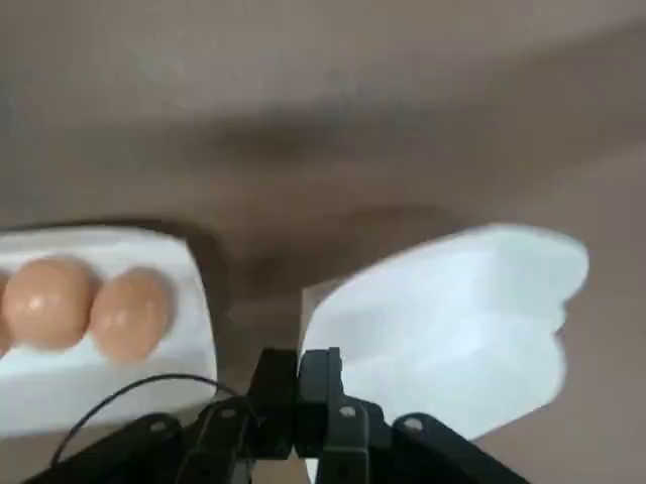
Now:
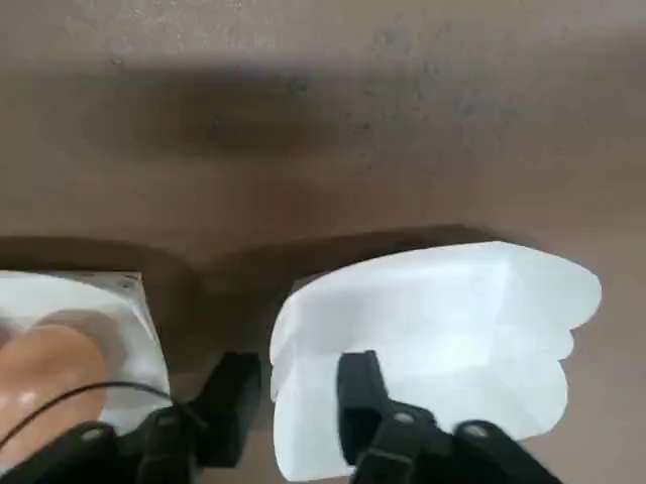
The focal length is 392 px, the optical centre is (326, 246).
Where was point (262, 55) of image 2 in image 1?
[255, 90]
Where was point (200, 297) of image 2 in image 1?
[226, 253]
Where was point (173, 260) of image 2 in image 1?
[207, 227]
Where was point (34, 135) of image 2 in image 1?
[122, 151]
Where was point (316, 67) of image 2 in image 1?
[289, 93]
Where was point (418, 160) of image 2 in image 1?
[366, 149]
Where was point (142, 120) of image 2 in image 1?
[184, 136]
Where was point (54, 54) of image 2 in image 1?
[132, 102]
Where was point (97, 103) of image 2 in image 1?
[157, 128]
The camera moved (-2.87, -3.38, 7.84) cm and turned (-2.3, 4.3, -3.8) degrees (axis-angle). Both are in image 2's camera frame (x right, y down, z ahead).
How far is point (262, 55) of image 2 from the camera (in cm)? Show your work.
Same point in image 1: (255, 90)
Lens distortion: small
Corrected for the turn = (255, 90) rotated by (2.3, -4.3, 3.8) degrees = (234, 63)
Shift in x = 234 − 262 = -28 px
Pixels from centre = 234 − 326 = -92 px
Depth = (focal length × move right − pixels from centre × move ahead) ÷ shift = (392 × (-2.87) − (-92) × 7.84) ÷ (-28) = (-1125.04 − (-721.28)) ÷ (-28) = -403.76 ÷ (-28) = 14.4 cm
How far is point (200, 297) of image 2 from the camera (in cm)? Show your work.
Same point in image 1: (226, 253)
Lens distortion: small
Corrected for the turn = (226, 253) rotated by (2.3, -4.3, 3.8) degrees = (194, 229)
Shift in y = 229 − 297 = -68 px
Pixels from centre = 229 − 246 = -17 px
Depth = (focal length × move down − pixels from centre × move ahead) ÷ shift = (392 × (-3.38) − (-17) × 7.84) ÷ (-68) = (-1324.96 − (-133.28)) ÷ (-68) = -1191.68 ÷ (-68) = 17.5 cm
